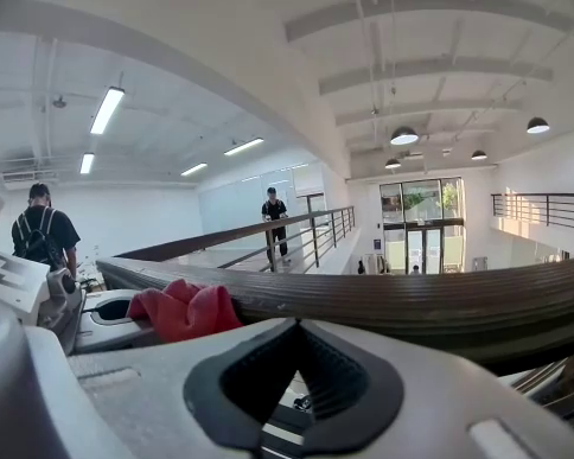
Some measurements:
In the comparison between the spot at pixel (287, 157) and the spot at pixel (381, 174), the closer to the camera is the spot at pixel (287, 157).
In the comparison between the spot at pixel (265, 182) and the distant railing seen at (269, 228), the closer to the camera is the distant railing seen at (269, 228).
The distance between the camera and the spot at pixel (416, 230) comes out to 6.33 meters.
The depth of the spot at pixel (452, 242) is 5.72 meters.
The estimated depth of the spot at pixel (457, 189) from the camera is 5.37 meters.
